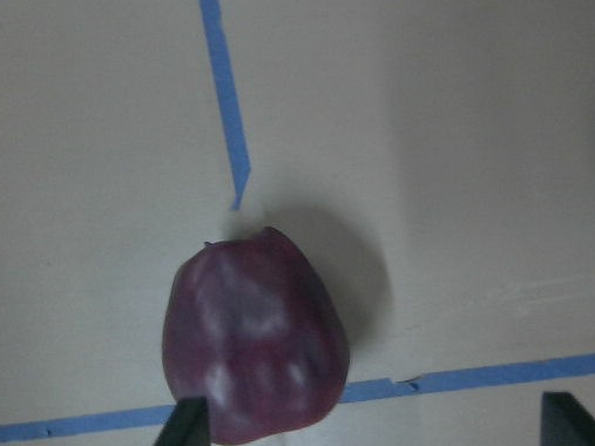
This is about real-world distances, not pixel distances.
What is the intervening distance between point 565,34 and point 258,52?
0.460 feet

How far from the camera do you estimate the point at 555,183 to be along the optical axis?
24.1 centimetres

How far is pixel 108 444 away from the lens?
305 mm

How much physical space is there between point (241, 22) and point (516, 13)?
0.13 metres

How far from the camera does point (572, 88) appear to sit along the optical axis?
0.23 meters

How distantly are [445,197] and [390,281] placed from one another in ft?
0.16

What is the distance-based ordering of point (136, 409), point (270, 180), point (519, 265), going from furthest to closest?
point (136, 409)
point (270, 180)
point (519, 265)

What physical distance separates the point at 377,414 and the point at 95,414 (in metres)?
0.15

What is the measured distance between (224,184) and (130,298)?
0.261 feet

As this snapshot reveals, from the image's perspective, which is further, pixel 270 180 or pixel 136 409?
pixel 136 409

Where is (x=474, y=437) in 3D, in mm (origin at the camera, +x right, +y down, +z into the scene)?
(86, 104, 262)

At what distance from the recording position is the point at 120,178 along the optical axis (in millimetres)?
286

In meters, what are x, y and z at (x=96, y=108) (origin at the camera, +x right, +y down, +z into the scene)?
(-0.102, -0.058, 0.284)

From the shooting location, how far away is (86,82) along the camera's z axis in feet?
0.93

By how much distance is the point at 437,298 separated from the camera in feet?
0.85

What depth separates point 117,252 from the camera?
0.29m

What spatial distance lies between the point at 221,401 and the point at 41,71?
19.2 cm

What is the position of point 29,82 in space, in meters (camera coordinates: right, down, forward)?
(-0.138, -0.073, 0.290)

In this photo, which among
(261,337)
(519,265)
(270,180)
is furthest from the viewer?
(270,180)

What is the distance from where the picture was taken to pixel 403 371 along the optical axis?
10.48 inches

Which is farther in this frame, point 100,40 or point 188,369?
point 100,40

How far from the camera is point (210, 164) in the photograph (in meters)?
0.27

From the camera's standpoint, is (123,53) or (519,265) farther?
(123,53)
